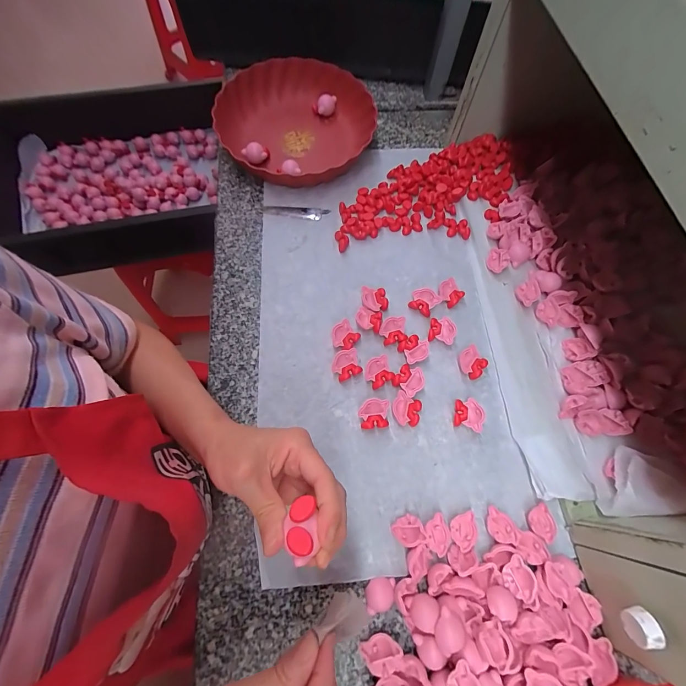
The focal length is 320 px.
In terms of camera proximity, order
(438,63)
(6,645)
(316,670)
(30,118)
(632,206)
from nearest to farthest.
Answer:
(6,645) < (316,670) < (632,206) < (438,63) < (30,118)

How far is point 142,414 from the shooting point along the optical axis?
0.25 metres

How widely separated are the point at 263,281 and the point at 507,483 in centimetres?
38.9

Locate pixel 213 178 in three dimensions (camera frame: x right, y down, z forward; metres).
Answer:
(-0.327, -0.416, 0.820)

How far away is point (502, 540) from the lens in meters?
0.33

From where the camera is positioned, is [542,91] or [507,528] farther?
[542,91]

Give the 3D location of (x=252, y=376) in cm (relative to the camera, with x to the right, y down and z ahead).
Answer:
(-11.1, 4.1, 39.7)

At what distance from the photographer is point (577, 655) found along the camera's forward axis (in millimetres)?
288

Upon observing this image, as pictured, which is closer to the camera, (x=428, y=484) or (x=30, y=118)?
(x=428, y=484)

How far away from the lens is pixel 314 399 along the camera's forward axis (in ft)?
1.28

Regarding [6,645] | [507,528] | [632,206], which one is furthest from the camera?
[632,206]

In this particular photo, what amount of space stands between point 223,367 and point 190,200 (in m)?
0.58

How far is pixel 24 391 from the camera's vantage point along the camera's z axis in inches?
7.01

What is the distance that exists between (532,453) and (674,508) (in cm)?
12.3

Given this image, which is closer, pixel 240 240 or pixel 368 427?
pixel 368 427

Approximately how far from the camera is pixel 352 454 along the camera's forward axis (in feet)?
1.21

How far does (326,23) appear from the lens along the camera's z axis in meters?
0.53

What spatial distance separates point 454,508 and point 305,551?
0.23m

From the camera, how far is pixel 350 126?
1.816ft

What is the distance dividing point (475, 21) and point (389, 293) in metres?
0.45

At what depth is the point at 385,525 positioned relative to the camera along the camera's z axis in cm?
34.4

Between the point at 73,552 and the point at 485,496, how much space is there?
360 mm

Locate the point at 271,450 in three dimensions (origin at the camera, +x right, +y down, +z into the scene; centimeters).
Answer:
(-5.1, 7.7, 23.4)
